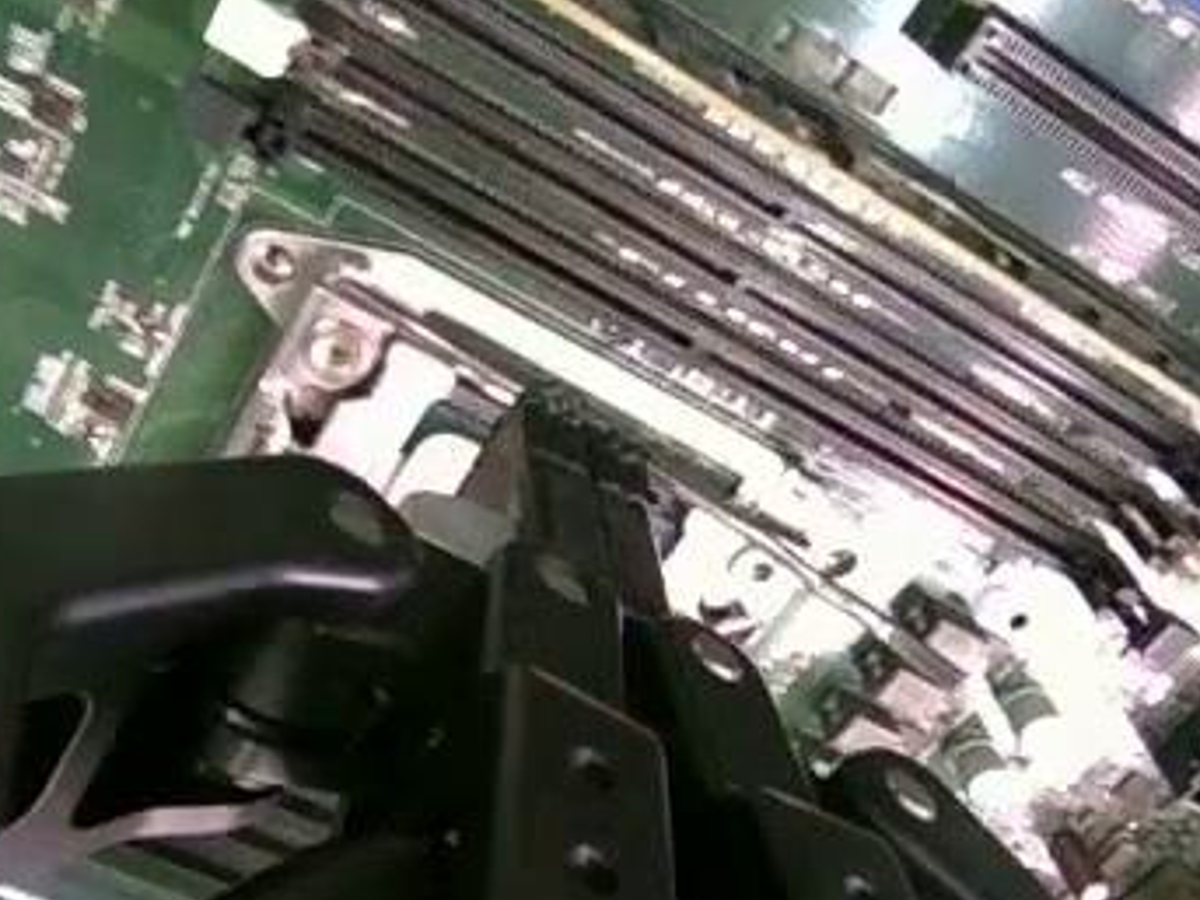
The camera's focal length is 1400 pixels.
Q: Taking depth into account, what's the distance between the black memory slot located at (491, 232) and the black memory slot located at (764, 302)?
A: It's about 0.037 m.
